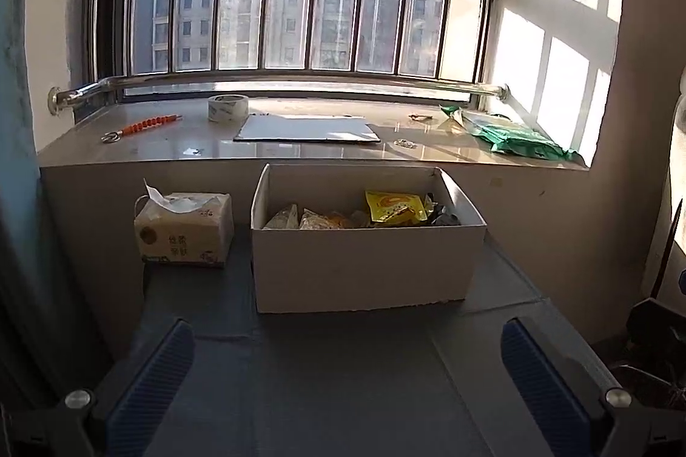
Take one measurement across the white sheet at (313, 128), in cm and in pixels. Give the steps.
Actual size ≈ 27.5 cm
Opposite edges: (241, 128), (372, 129)
Apparent size = √((372 − 241)² + (129 − 128)²) = 131 px
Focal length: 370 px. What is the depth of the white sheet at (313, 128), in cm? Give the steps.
Distance from the camera = focal length × actual size ÷ apparent size = 370 × 27.5 ÷ 131 = 77.7 cm
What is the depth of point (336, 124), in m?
0.804
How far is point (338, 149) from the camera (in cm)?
67.2
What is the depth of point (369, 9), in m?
0.924
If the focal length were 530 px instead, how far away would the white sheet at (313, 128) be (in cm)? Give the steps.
Distance from the camera = focal length × actual size ÷ apparent size = 530 × 27.5 ÷ 131 = 111.3 cm
